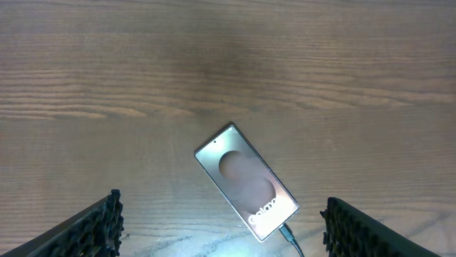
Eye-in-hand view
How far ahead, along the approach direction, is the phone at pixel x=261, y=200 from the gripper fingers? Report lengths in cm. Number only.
19.2
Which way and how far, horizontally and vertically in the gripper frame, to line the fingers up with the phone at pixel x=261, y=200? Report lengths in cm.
right 4.9; down 17.6
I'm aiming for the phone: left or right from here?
right
